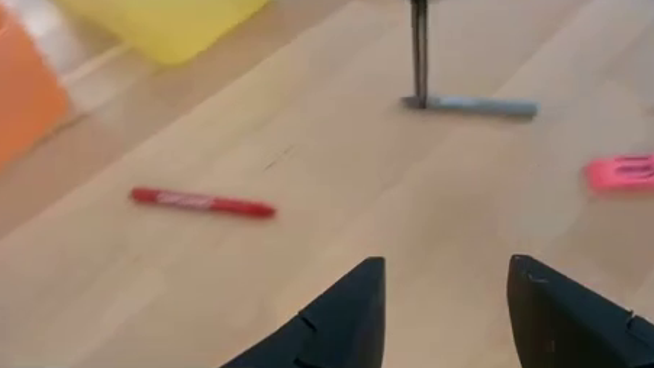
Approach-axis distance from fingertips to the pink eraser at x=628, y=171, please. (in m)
About 0.181 m
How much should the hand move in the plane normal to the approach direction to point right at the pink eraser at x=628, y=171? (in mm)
131 mm to the right; 26 mm down
